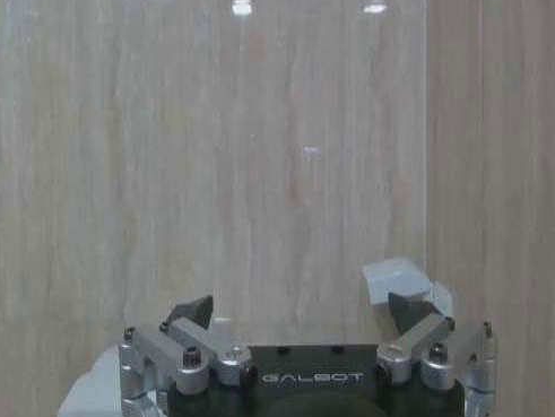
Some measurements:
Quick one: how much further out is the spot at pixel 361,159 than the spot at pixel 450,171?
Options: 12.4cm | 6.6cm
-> 12.4cm
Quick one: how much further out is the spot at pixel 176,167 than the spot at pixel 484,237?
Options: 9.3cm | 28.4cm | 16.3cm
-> 28.4cm
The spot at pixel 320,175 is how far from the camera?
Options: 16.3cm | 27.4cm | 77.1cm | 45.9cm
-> 77.1cm
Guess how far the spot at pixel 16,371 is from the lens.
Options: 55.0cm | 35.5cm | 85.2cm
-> 85.2cm
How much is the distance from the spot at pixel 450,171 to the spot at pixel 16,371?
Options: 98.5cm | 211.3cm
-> 98.5cm
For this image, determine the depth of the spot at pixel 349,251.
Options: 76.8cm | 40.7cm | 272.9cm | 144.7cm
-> 76.8cm
